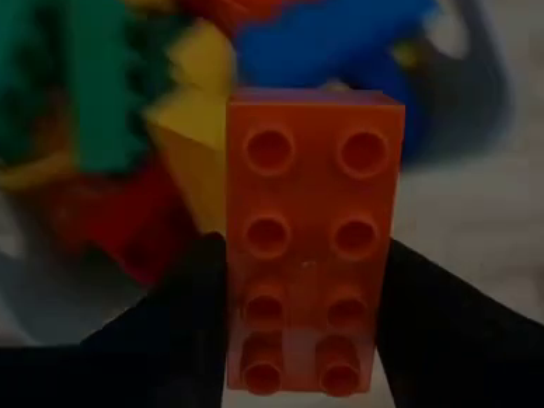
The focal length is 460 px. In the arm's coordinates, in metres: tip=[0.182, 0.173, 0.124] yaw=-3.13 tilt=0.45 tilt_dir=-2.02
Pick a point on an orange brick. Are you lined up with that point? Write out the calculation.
Orange brick: pixel (313, 140)
Where the gripper would land: (304, 261)
Gap right in the picture ≈ -0.008 m
Gap up in the picture ≈ 0.024 m
Picture right, in the arm's axes = (cos(yaw), sin(yaw)) = (cos(-3.13), sin(-3.13)) = (-1.000, -0.012)
Picture up, in the arm's axes = (-sin(yaw), cos(yaw)) = (0.012, -1.000)
Move = gap right × picture right + gap up × picture up = -0.008 × (-1.000, -0.012) + 0.024 × (0.012, -1.000) = (0.008, -0.024) m
Target = tip + move = (0.182, 0.173) + (0.008, -0.024) = (0.190, 0.149) m
Distance to move = √(0.008² + (-0.024)²) = 0.025 m
Lined up (within 0.02 m)? 0.025 ≥ 0.02, so no
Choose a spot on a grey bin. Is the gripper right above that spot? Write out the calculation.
Grey bin: pixel (60, 297)
Where the gripper would land: (304, 261)
Gap right in the picture ≈ -0.070 m
Gap up in the picture ≈ -0.019 m
Picture right, in the arm's axes = (cos(yaw), sin(yaw)) = (cos(-3.13), sin(-3.13)) = (-1.000, -0.012)
Picture up, in the arm's axes = (-sin(yaw), cos(yaw)) = (0.012, -1.000)
Move = gap right × picture right + gap up × picture up = -0.070 × (-1.000, -0.012) + (-0.019) × (0.012, -1.000) = (0.070, 0.020) m
Target = tip + move = (0.182, 0.173) + (0.070, 0.020) = (0.252, 0.193) m
Distance to move = √(0.070² + 0.020²) = 0.073 m
Lined up (within 0.02 m)? 0.073 ≥ 0.02, so no
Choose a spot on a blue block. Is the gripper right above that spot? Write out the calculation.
Blue block: pixel (330, 30)
Where the gripper would land: (304, 261)
Gap right in the picture ≈ 0.014 m
Gap up in the picture ≈ 0.065 m
Picture right, in the arm's axes = (cos(yaw), sin(yaw)) = (cos(-3.13), sin(-3.13)) = (-1.000, -0.012)
Picture up, in the arm's axes = (-sin(yaw), cos(yaw)) = (0.012, -1.000)
Move = gap right × picture right + gap up × picture up = 0.014 × (-1.000, -0.012) + 0.065 × (0.012, -1.000) = (-0.013, -0.065) m
Target = tip + move = (0.182, 0.173) + (-0.013, -0.065) = (0.169, 0.108) m
Distance to move = √((-0.013)² + (-0.065)²) = 0.066 m
Lined up (within 0.02 m)? 0.066 ≥ 0.02, so no
